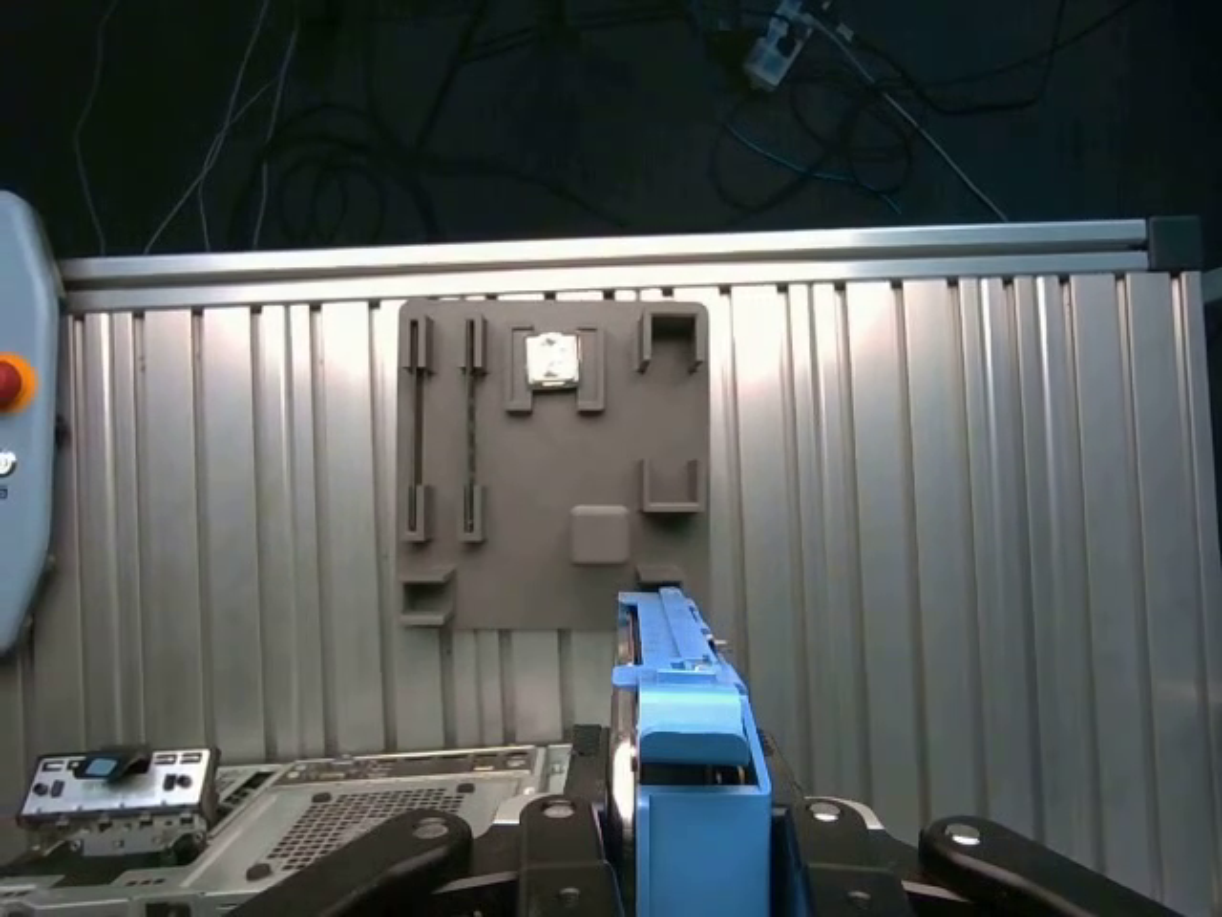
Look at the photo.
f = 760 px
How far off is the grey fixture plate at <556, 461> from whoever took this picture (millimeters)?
499
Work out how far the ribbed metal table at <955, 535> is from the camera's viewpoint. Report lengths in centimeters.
51.2
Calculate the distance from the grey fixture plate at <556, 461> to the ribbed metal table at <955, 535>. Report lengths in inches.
10.8
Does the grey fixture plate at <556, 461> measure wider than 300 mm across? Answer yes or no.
No.
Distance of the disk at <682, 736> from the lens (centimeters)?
10.9
